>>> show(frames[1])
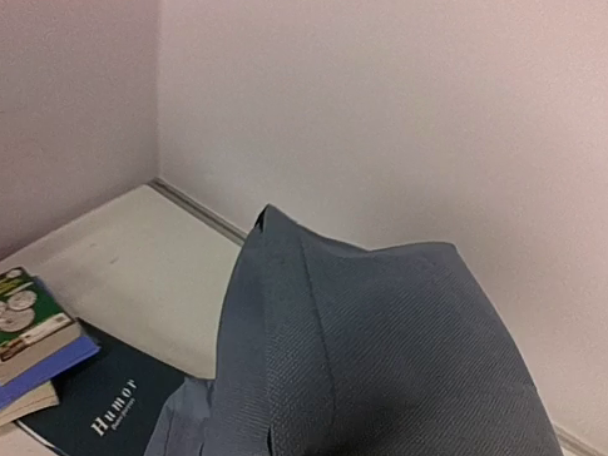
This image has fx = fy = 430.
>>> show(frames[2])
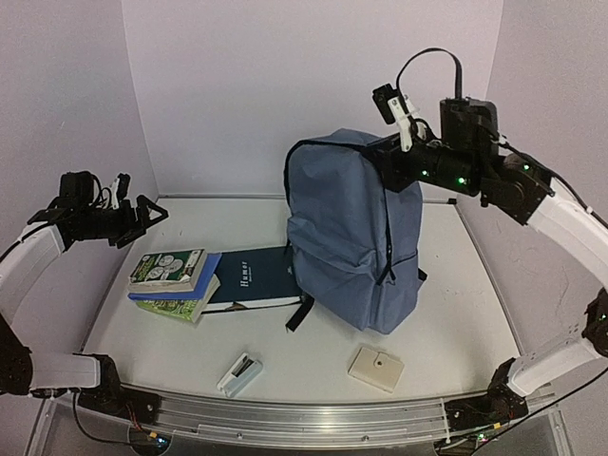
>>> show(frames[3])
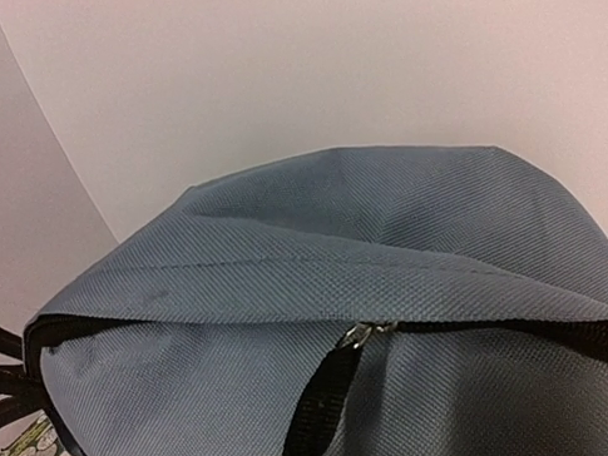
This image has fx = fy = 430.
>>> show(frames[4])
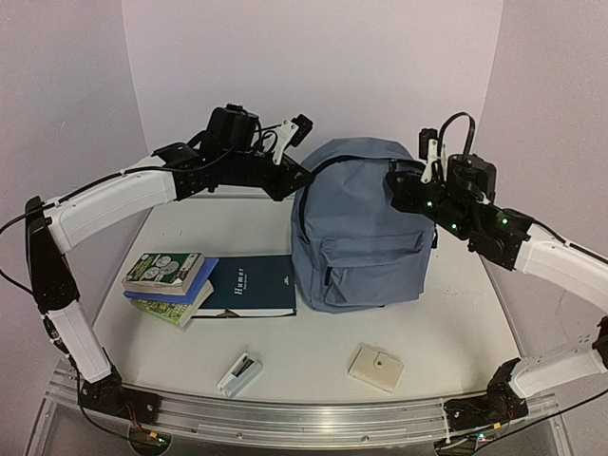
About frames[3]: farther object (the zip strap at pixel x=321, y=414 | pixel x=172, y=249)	pixel x=172, y=249
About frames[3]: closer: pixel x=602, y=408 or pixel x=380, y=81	pixel x=602, y=408
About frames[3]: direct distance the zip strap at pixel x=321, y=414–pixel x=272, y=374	0.020 metres
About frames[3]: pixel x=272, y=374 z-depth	0.117 metres
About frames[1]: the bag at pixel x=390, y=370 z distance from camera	0.121 metres
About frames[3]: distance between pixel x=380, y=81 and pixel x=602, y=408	0.450 metres
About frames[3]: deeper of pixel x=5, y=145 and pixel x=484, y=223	pixel x=5, y=145
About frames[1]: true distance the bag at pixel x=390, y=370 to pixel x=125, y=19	0.776 metres
